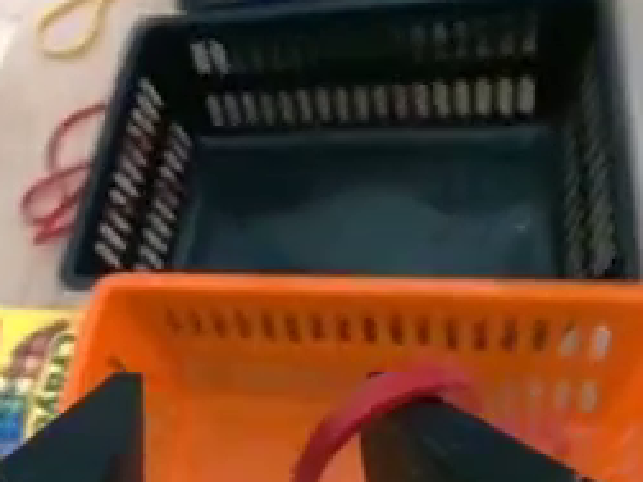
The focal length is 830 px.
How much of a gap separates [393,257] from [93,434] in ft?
0.697

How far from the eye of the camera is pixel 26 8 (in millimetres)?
402

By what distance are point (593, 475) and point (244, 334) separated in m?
0.101

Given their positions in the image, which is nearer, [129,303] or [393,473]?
[393,473]

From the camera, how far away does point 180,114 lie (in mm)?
312

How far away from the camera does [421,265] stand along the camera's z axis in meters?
0.285

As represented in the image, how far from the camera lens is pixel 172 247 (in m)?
0.299

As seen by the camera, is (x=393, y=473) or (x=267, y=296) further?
(x=267, y=296)

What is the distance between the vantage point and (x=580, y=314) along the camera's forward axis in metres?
0.211

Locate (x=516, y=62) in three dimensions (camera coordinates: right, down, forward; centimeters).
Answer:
(6.2, -5.8, 29.0)

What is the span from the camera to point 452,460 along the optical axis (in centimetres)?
8.1

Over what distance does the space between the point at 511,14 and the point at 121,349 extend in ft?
0.525

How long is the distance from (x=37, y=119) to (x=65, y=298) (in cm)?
10.1

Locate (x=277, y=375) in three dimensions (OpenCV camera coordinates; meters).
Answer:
(-0.014, 0.041, 0.254)

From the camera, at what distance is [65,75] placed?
36.9cm

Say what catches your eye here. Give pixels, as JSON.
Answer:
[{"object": "orange tray", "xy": [426, 352]}]

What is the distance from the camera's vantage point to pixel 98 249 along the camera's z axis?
0.827 feet

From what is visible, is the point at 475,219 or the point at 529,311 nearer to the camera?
the point at 529,311
